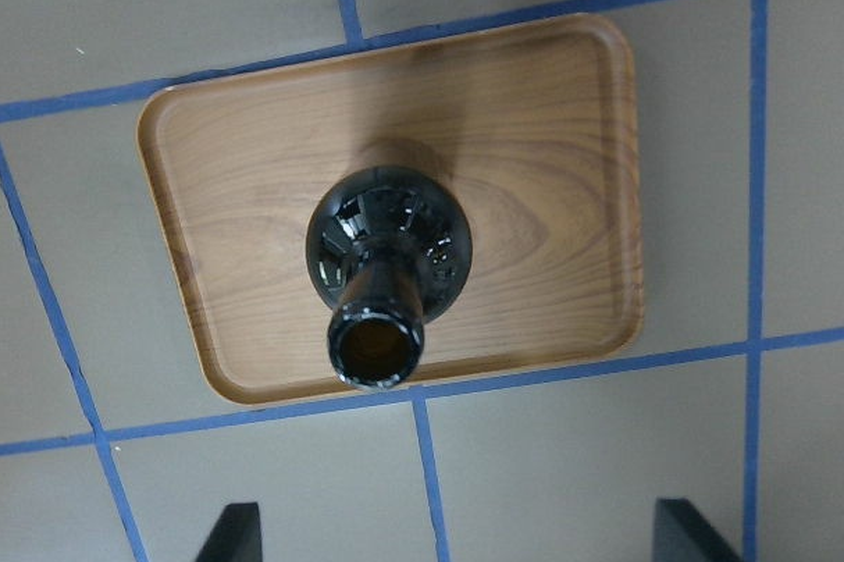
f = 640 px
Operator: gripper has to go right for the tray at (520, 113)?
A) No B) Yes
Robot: B)
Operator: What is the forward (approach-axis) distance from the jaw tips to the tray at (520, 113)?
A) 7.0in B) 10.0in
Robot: B)
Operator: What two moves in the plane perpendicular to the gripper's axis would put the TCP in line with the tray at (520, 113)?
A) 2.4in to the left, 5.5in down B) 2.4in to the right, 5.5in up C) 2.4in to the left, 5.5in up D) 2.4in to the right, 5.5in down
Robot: B)
